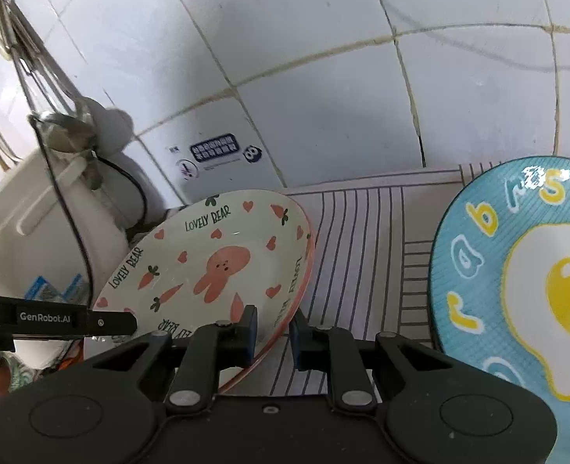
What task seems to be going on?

Handling a plate, perhaps racking it

If I'm looking through this camera, how far away is the striped mat at x=361, y=243 (inches)?

8.4

What's the camera depth reading for the tiled wall at x=314, y=94 (inches)?

9.2

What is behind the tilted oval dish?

A tiled wall

Tell me by how much the point at x=174, y=114 is farther from the camera than the point at x=441, y=78. (in inches)

3.6

Which has the larger distance to the camera, the point at x=278, y=121 or the point at x=124, y=215?

point at x=124, y=215

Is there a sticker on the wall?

Yes

